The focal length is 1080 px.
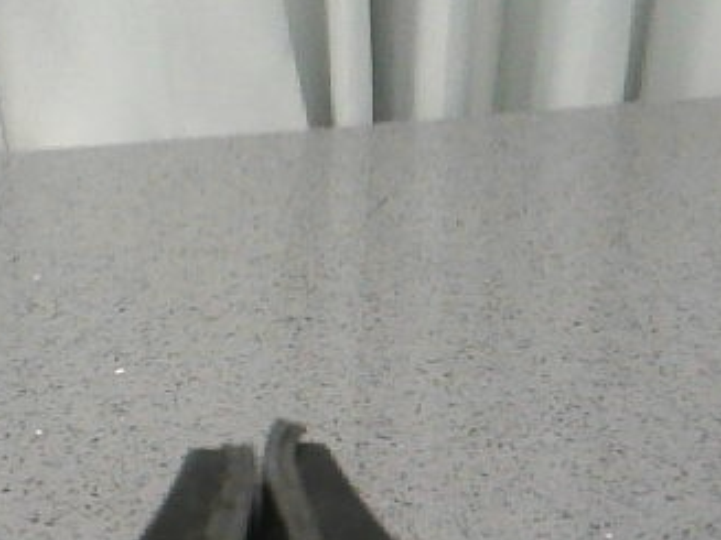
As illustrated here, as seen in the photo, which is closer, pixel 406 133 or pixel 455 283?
pixel 455 283

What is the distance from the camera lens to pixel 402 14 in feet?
2.309

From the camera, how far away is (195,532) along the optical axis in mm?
96

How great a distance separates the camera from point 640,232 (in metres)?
0.570

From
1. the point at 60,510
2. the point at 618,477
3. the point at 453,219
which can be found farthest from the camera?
the point at 453,219

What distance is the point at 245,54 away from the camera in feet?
2.216

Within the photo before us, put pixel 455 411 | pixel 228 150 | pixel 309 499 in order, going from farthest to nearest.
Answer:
pixel 228 150 → pixel 455 411 → pixel 309 499

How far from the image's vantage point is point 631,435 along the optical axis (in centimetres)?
41.2

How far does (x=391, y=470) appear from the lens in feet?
1.279

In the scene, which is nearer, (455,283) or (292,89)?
(455,283)

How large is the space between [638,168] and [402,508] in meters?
0.339

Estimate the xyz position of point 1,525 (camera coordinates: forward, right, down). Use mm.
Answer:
(358, -122, 87)

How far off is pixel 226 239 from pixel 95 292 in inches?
3.19

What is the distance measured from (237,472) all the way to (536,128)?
61.7cm

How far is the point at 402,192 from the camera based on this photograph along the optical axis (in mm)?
616

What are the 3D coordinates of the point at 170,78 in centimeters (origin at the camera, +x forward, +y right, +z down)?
(67.3, -11.9, -12.1)

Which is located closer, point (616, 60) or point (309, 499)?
point (309, 499)

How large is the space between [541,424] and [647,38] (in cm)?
44.2

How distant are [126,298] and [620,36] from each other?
40.4 cm

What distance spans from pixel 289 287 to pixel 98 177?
7.19 inches

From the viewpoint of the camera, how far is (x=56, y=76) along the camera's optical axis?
2.184 ft

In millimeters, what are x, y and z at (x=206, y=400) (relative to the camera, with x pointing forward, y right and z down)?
(428, -62, 52)

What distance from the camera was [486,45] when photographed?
0.738m
